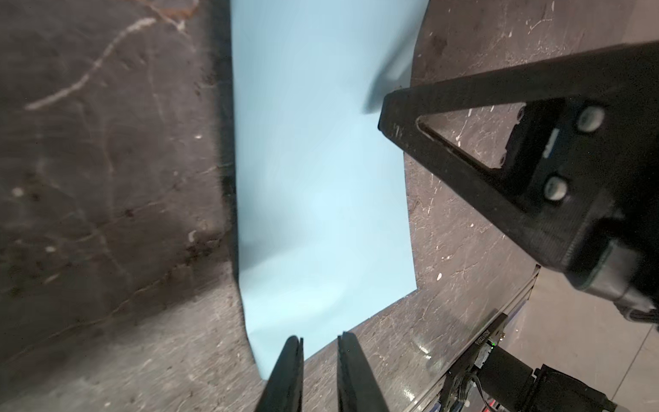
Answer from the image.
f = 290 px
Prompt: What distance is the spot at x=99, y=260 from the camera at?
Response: About 3.0 inches from the camera.

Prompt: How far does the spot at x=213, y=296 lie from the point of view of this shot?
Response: About 4.1 inches from the camera.

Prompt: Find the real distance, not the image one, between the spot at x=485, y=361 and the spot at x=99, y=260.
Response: Straight line: 19.1 inches.

